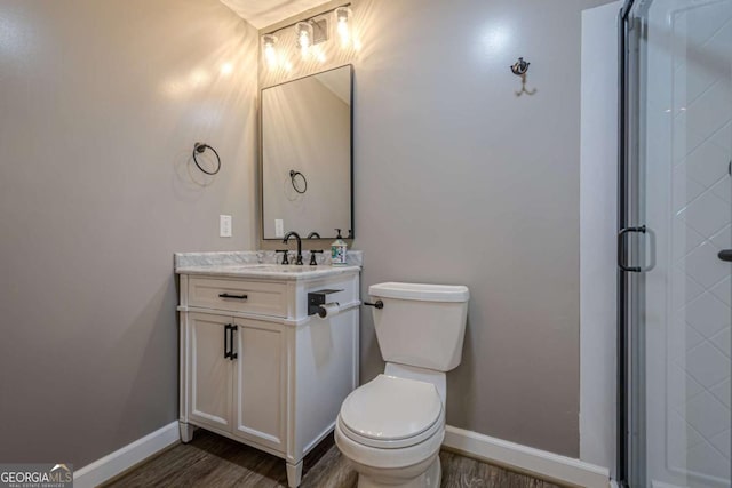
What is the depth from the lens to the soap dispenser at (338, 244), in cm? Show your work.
Opposite edges: (339, 228), (337, 264)
Actual size parallel to the image plane ~ 19.1 cm
Size in the image = sqrt((339 - 337)**2 + (264 - 228)**2) = 36 px
Focal length ~ 320 px
Depth = focal length * actual size / size in the image = 320 * 19.1 / 36 = 169.8 cm
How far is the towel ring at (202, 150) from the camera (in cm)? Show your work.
Opposite edges: (206, 143), (207, 174)
Actual size parallel to the image plane ~ 16.5 cm
Size in the image = sqrt((207 - 206)**2 + (174 - 143)**2) = 31 px
Depth = focal length * actual size / size in the image = 320 * 16.5 / 31 = 170.3 cm
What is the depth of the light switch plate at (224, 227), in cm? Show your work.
Opposite edges: (225, 214), (225, 237)
Actual size parallel to the image plane ~ 13.1 cm
Size in the image = 237 - 214 = 23 px
Depth = focal length * actual size / size in the image = 320 * 13.1 / 23 = 182.3 cm
